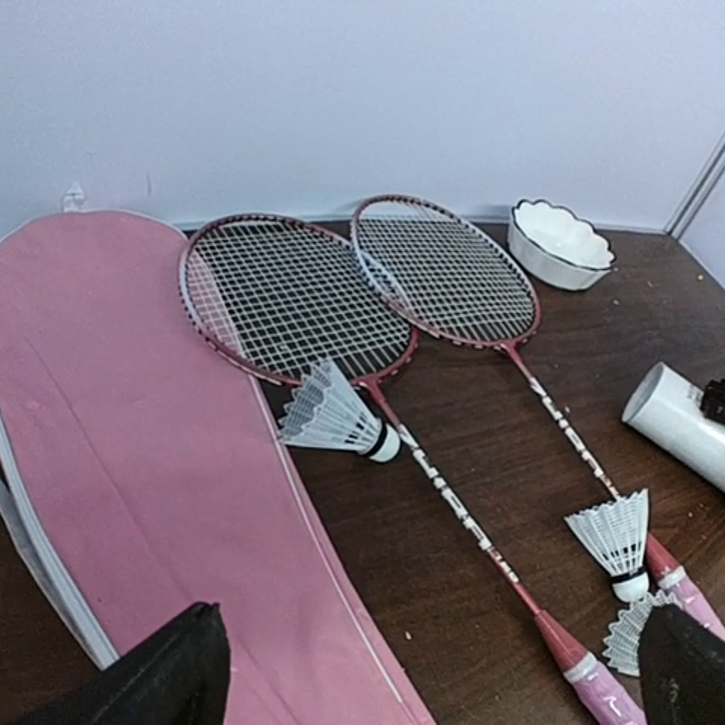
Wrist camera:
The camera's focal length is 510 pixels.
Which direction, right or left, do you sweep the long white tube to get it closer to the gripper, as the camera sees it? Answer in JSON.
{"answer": "left"}
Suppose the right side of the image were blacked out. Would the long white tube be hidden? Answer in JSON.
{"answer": "yes"}
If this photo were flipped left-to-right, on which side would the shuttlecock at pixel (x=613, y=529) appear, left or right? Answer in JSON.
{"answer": "left"}
